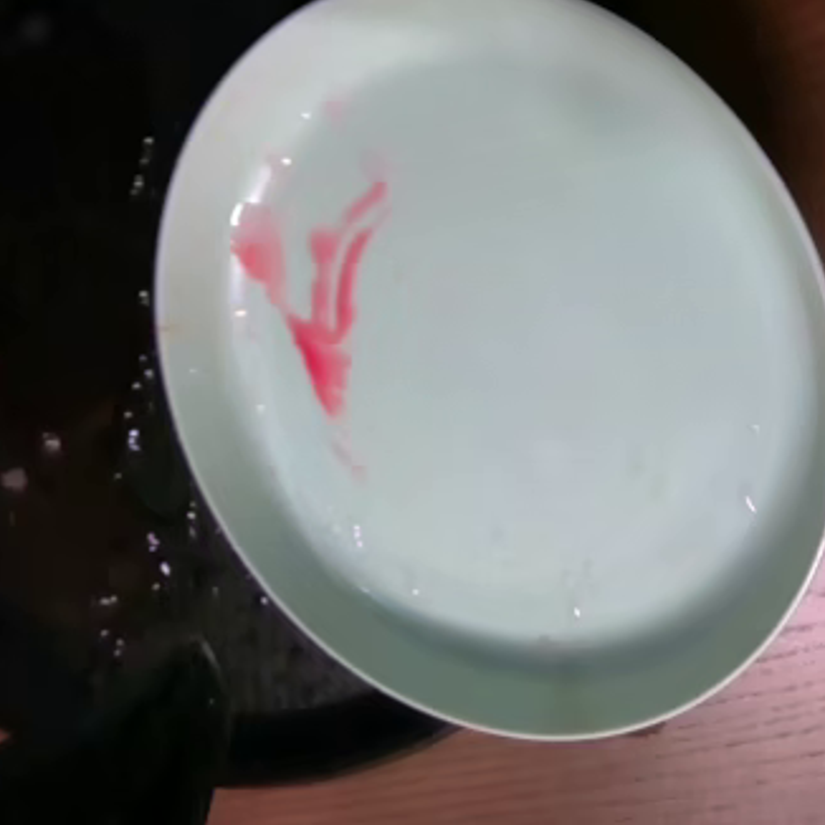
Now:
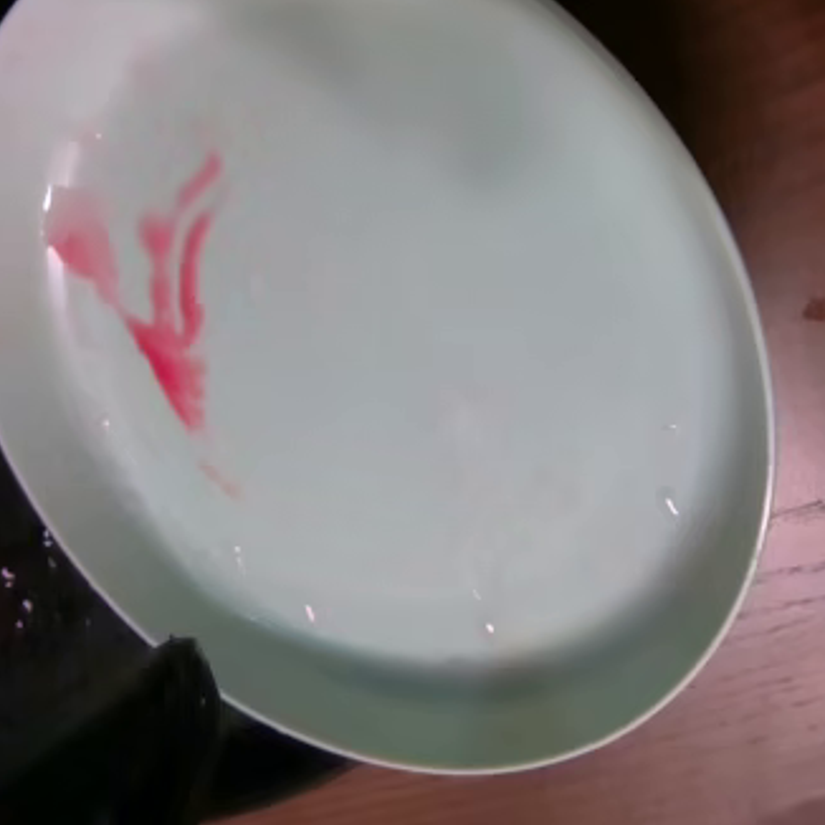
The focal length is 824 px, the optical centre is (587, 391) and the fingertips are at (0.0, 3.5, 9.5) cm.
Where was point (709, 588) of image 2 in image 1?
[773, 583]
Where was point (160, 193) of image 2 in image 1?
[331, 211]
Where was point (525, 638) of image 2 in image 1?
[605, 623]
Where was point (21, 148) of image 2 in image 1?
[226, 168]
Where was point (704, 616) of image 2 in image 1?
[766, 609]
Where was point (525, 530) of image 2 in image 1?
[613, 521]
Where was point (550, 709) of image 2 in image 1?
[620, 689]
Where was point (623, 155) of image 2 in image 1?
[727, 190]
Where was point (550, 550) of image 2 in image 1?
[634, 541]
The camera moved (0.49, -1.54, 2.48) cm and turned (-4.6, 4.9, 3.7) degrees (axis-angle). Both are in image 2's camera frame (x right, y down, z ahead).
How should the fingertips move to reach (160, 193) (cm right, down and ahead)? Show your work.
Same point in image 1: (331, 211)
Lens distortion: small
Corrected for the turn = (331, 211) rotated by (4.6, -4.9, -3.7) degrees = (231, 154)
Shift in x = 231 - 160 = 71 px
Pixels from centre = 231 - 587 = -356 px
Depth = (focal length · move right - pixels from centre · move ahead) / shift = (824 · 0.49 - (-356) · 2.48) / 71 = (403.76 - (-882.88)) / 71 = 1286.64 / 71 = 18.1 cm
Right of the camera = (x - centre x) · depth / focal length = (160 - 587) · 18.1 / 824 = -9.4 cm
Down from the camera = (y - centre y) · depth / focal length = (193 - 391) · 18.1 / 824 = -4.3 cm
Offset = (right, down, depth) - fingertips = (-9.4, -4.3, 18.1) - (0.0, 3.5, 9.5) = (-9.4, -7.8, 8.6) cm
Would the fingertips close on that exact spot? no
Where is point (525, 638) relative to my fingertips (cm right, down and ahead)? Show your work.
Same point in image 1: (605, 623)
Lens distortion: small
Corrected for the turn = (605, 623) rotated by (4.6, -4.9, -3.7) degrees = (547, 554)
Shift in y = 554 - 638 = -84 px
Pixels from centre = 554 - 391 = 163 px
Depth = (focal length · move down - pixels from centre · move ahead) / shift = (824 · (-1.54) - 163 · 2.48) / (-84) = (-1268.96 - 404.24) / (-84) = -1673.2 / (-84) = 19.9 cm
Right of the camera = (x - centre x) · depth / focal length = (525 - 587) · 19.9 / 824 = -1.5 cm
Down from the camera = (y - centre y) · depth / focal length = (638 - 391) · 19.9 / 824 = 6.0 cm
Offset = (right, down, depth) - fingertips = (-1.5, 6.0, 19.9) - (0.0, 3.5, 9.5) = (-1.5, 2.5, 10.4) cm
Would the fingertips close on that exact spot? no
